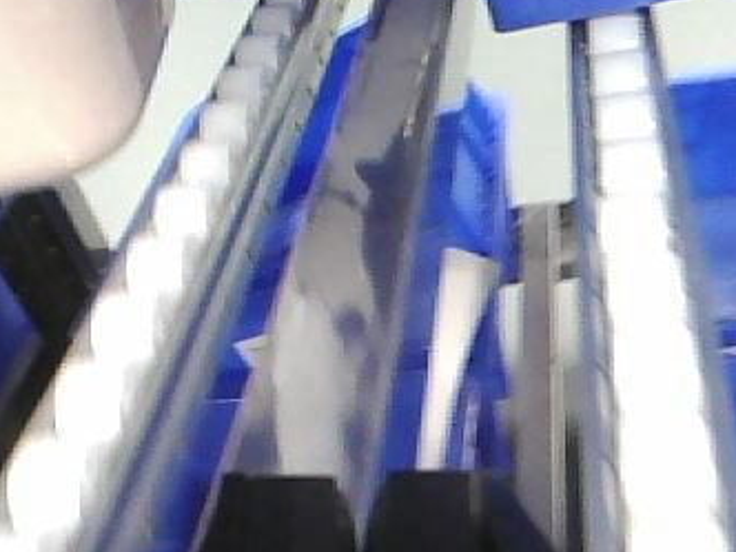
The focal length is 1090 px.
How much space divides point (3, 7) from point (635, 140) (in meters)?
0.230

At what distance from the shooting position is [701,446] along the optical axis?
0.283 metres

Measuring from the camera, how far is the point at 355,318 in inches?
14.37

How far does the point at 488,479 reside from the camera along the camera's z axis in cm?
11.3

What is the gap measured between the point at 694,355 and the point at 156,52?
0.290m

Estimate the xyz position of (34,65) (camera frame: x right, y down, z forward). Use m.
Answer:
(-0.121, -0.077, 0.396)

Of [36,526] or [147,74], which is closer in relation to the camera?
[36,526]

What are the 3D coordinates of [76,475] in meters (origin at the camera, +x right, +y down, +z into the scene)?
(-0.083, 0.057, 0.313)

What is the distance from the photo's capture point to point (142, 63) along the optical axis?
46.6cm

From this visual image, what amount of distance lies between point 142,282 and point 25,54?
9.5 centimetres

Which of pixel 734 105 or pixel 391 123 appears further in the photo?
pixel 734 105

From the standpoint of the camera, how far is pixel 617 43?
0.463 metres

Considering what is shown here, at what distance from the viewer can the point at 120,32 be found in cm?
43.7

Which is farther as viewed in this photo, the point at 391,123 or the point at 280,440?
the point at 391,123

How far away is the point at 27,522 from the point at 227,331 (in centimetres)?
12.1

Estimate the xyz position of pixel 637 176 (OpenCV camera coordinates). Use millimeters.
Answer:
(95, -35, 388)

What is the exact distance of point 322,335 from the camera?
35.6 cm

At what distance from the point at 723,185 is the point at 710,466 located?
3.259 ft

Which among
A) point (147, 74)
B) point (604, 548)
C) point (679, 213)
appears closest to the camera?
point (604, 548)

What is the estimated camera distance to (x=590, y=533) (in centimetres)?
28.7

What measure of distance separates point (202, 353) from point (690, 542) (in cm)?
17.9

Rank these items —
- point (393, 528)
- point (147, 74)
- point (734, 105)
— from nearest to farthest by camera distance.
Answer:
point (393, 528), point (147, 74), point (734, 105)

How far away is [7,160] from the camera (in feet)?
1.356
